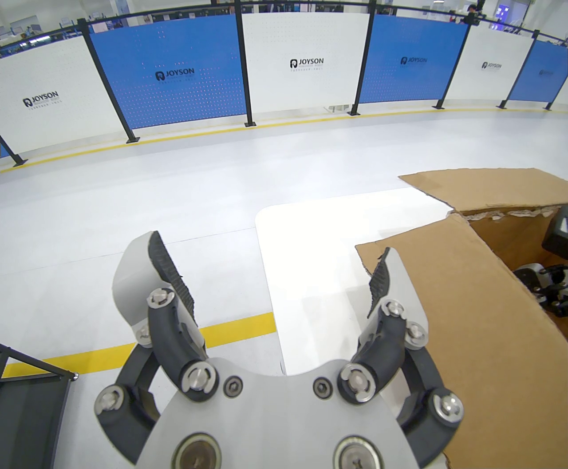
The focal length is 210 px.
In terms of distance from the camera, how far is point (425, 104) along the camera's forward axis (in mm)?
2990

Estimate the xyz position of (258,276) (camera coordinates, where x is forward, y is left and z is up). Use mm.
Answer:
(1168, 93, -205)

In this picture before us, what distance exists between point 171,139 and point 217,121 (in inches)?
23.17

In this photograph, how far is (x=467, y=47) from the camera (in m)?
2.575

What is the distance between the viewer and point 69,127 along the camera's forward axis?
7.200 feet

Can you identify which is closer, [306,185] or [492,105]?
[306,185]

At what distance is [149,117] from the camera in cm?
233.2

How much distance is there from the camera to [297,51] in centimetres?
224.0

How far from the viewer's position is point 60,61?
70.53 inches

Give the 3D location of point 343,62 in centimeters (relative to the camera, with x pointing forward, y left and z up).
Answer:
(239.3, -79.9, 206.9)

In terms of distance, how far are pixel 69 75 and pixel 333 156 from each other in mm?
2747

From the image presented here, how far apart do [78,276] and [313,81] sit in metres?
2.945

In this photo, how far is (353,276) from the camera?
0.367 meters

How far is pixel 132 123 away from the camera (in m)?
2.330

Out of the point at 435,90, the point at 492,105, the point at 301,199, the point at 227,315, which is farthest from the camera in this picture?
the point at 492,105

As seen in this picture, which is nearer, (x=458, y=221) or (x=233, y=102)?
(x=458, y=221)

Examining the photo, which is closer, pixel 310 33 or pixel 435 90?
pixel 310 33

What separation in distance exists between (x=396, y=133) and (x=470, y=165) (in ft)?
2.789

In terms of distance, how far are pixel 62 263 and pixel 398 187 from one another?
2.432m

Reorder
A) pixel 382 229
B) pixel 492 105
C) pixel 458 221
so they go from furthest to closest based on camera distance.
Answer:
pixel 492 105
pixel 382 229
pixel 458 221

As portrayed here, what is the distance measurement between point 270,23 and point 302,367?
292.6 centimetres

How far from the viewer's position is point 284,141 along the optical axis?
2308 mm

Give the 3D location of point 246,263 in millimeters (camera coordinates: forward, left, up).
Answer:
(1232, 167, -139)
